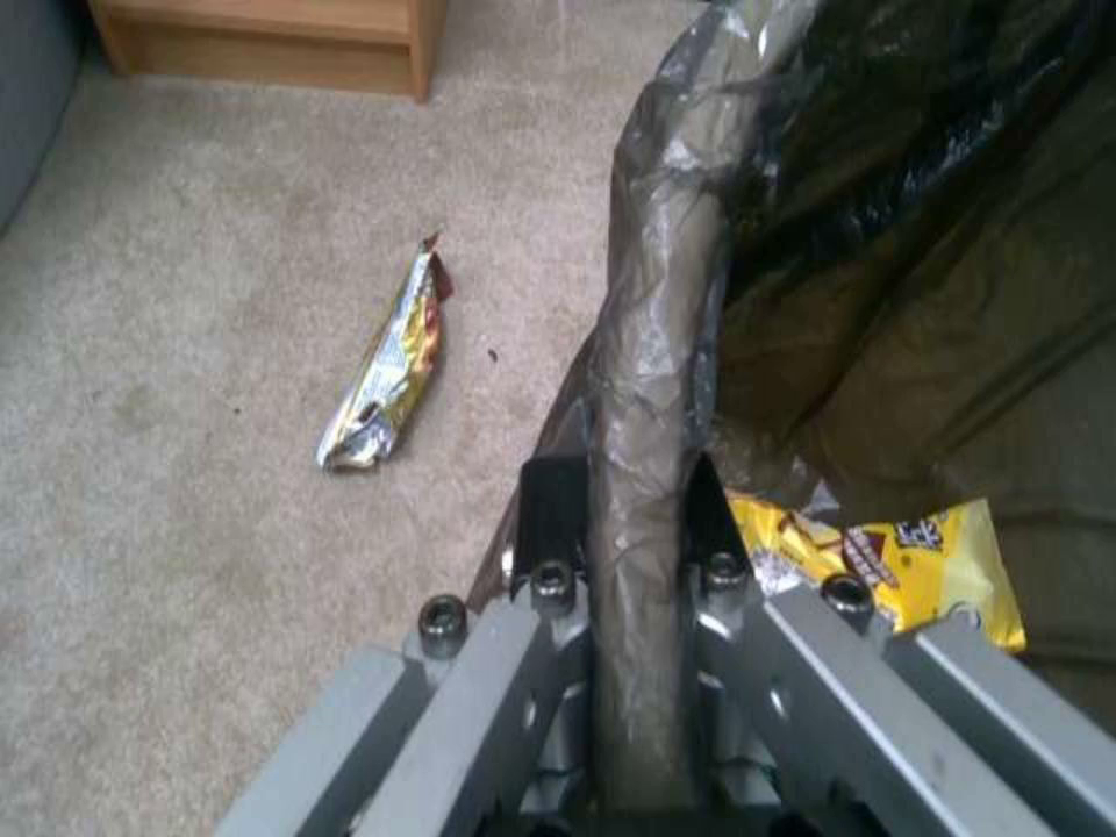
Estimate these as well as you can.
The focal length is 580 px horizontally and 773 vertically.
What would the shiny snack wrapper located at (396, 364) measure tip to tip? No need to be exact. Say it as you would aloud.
Nineteen centimetres.
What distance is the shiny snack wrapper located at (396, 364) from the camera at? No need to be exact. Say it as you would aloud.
Forty-nine centimetres.
